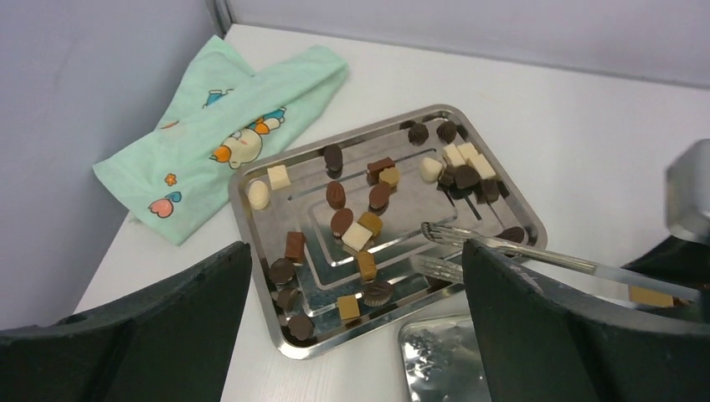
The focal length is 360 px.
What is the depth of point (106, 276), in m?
0.414
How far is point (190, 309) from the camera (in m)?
0.094
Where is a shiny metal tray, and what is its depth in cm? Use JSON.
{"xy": [299, 211], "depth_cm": 45.8}
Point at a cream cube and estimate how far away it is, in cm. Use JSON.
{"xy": [280, 180], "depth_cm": 46.6}
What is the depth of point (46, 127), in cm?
37.0
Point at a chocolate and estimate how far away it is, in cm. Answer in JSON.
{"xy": [333, 190], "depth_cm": 46.2}
